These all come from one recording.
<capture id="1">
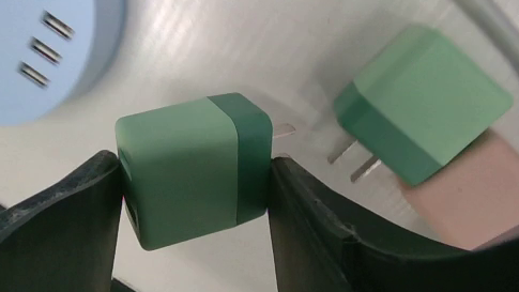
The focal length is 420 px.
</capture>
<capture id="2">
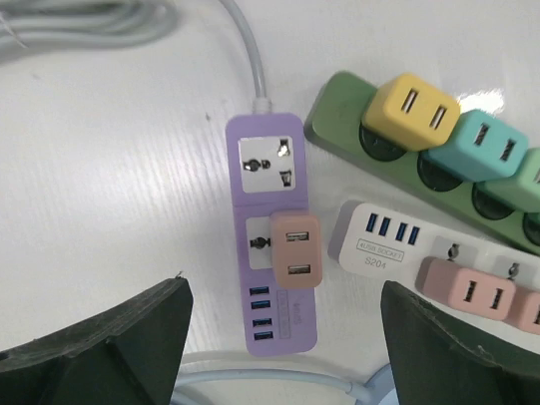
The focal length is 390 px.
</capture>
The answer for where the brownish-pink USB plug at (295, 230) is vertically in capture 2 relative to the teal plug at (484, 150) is down.
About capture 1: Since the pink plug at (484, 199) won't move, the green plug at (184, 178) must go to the right in the image to meet it.
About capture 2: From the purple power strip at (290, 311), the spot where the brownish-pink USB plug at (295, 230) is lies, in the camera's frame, 0 cm right, 5 cm up and 5 cm back.
